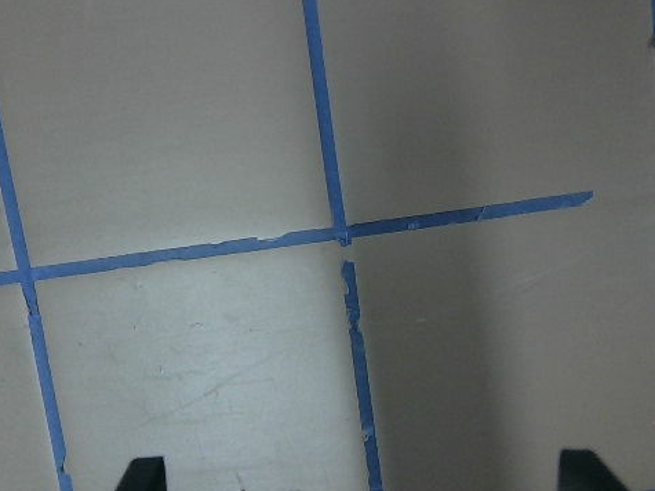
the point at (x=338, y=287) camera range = 19.1 inches.
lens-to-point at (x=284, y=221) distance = 18.8 inches.
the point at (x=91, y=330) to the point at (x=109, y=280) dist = 1.6 inches.
